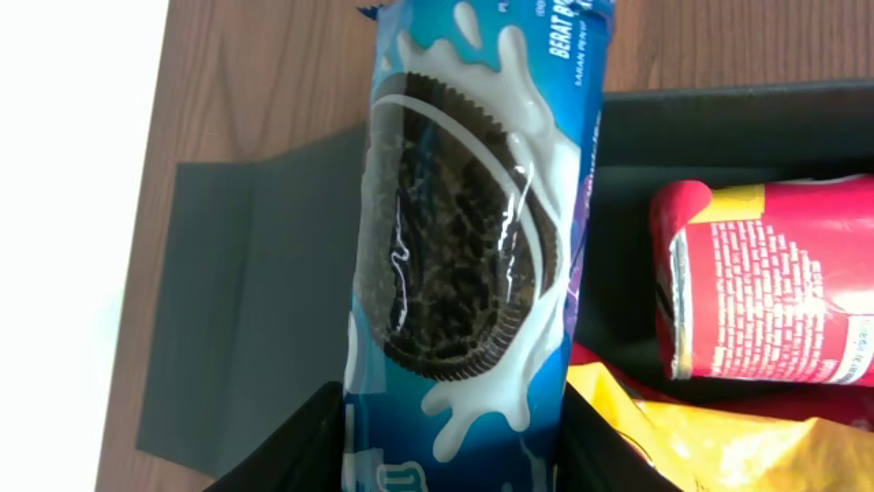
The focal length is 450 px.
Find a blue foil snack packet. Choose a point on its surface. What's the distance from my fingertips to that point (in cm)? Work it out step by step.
Where the fingertips would meet: at (435, 404), depth ≈ 9.5 cm
Blue foil snack packet: at (489, 69), depth ≈ 7.1 cm
Ahead = object depth - fingertip depth = 7.1 - 9.5 = -2.4 cm
Right of the fingertips ≈ 0.9 cm
Down from the fingertips ≈ -6.2 cm
Total distance = sqrt(ahead^2 + right^2 + down^2) = sqrt((-2.4)^2 + 0.9^2 + (-6.2)^2) = 6.7 cm
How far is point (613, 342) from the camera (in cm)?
19.7
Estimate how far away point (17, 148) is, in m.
0.394
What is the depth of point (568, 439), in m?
0.073
